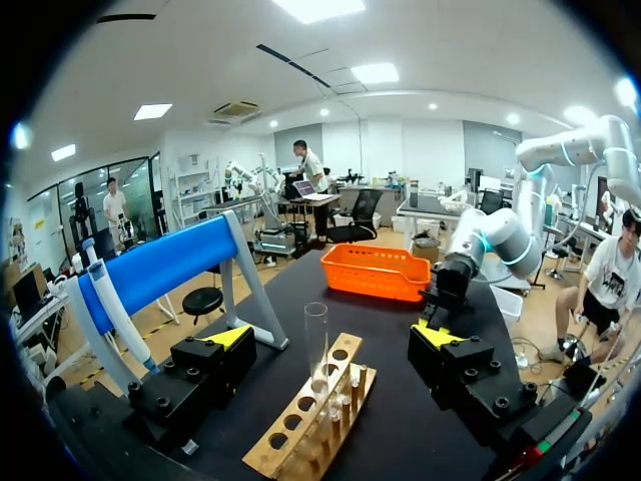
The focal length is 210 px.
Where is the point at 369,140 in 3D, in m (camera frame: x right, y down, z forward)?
(0.941, -2.660, 4.603)

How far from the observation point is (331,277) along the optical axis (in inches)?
22.93

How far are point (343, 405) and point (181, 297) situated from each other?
7.901ft

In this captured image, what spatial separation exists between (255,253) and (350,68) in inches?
117.34

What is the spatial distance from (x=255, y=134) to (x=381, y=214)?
4367 millimetres

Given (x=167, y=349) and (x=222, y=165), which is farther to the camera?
(x=222, y=165)

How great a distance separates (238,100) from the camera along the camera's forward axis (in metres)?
2.814

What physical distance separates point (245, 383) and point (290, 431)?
7.15 inches

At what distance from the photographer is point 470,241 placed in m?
0.413

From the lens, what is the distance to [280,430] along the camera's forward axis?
0.163 metres

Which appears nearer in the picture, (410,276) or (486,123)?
(410,276)

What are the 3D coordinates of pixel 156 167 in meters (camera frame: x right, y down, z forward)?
(-4.386, -2.098, 3.728)

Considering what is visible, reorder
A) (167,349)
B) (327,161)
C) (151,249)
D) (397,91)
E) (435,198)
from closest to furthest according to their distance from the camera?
(151,249), (167,349), (435,198), (397,91), (327,161)

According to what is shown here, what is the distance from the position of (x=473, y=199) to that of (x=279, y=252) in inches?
151.04

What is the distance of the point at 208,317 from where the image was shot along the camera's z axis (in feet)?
5.320

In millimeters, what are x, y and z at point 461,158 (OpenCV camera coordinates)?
(3125, -2193, 4031)

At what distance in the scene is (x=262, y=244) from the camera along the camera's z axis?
2.859 metres

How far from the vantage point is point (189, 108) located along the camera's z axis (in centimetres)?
246.8

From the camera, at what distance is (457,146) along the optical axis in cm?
396.0

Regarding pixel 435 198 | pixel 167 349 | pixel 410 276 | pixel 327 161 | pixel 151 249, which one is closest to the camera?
pixel 151 249

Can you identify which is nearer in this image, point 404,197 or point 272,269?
point 272,269

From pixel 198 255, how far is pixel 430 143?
5.350m

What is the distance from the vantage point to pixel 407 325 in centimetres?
43.3
